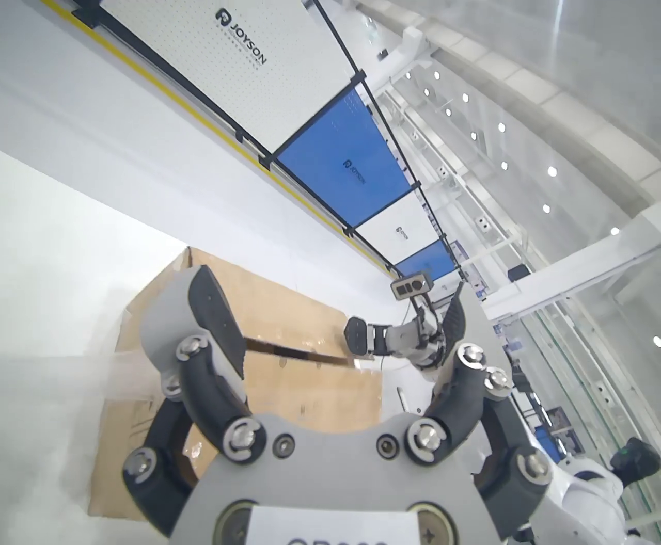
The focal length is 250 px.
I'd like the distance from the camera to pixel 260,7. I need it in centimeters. 150.4 cm.
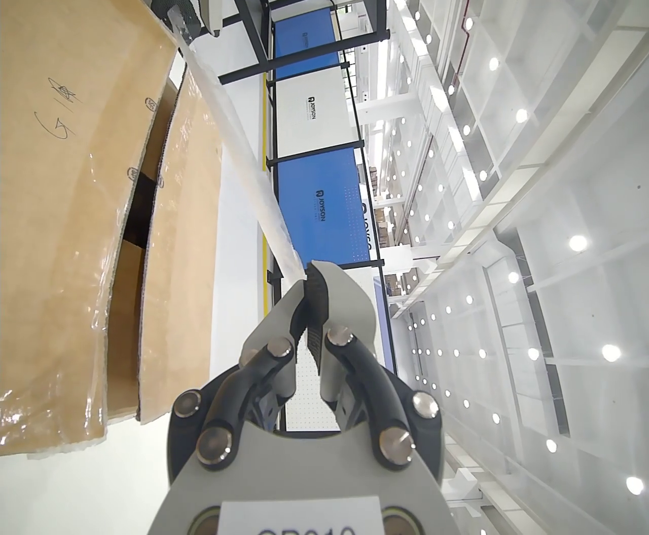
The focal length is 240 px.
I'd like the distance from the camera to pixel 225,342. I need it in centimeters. 164.7 cm.
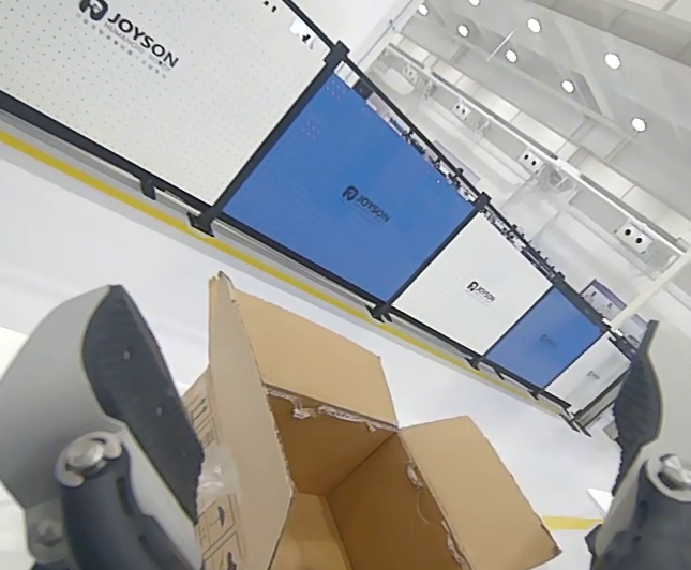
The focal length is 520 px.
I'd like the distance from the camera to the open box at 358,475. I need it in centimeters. 71.2 cm.
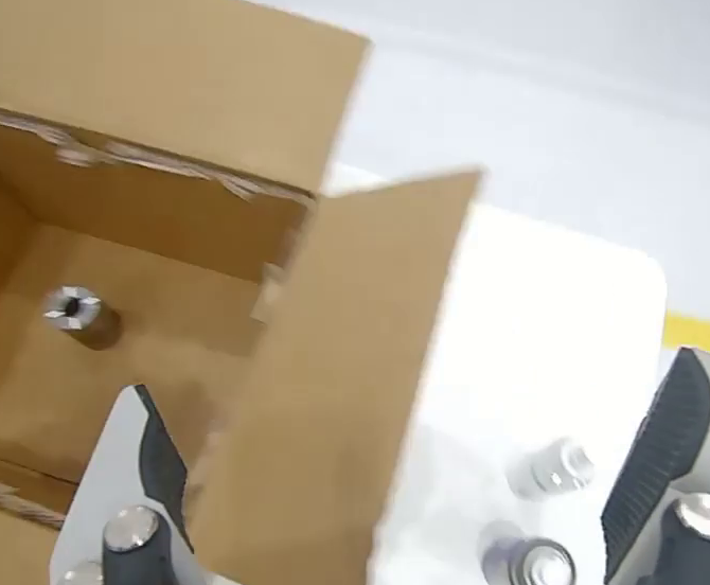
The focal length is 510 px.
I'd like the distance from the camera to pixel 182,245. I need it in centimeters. 47.3 cm.
